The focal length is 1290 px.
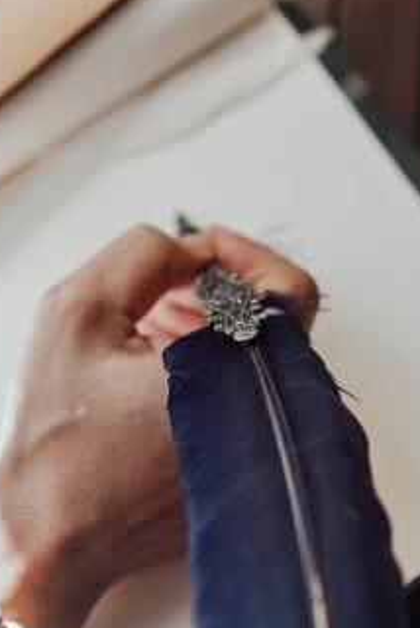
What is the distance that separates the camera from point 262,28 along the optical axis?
711 millimetres

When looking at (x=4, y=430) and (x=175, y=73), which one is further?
(x=175, y=73)

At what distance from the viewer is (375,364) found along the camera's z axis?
0.62m

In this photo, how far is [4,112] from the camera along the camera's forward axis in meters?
0.68

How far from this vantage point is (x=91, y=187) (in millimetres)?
665

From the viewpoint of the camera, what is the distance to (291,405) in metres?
0.50

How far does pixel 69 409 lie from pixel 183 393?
0.28ft

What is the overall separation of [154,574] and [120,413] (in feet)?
0.25

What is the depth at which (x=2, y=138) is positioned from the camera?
0.67 metres

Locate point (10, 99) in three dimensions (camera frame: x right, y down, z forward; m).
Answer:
(-0.10, -0.11, 0.68)

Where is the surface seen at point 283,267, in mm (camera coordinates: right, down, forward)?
(35, -22, 612)

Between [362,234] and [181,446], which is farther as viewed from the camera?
[362,234]

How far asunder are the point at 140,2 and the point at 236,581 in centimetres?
36

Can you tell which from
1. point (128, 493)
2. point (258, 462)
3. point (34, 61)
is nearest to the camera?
point (258, 462)

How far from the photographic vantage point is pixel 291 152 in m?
0.67

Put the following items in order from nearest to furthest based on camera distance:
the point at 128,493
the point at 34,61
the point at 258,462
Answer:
the point at 258,462 < the point at 128,493 < the point at 34,61

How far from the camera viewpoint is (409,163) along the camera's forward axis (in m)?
0.68

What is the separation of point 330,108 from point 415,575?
251mm

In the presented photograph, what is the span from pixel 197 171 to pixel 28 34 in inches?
4.5

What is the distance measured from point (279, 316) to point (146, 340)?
0.06 meters

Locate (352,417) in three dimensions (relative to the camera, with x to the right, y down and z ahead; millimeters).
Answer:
(58, 42, 522)

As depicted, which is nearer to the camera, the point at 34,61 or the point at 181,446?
the point at 181,446

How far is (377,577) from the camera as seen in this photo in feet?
1.44
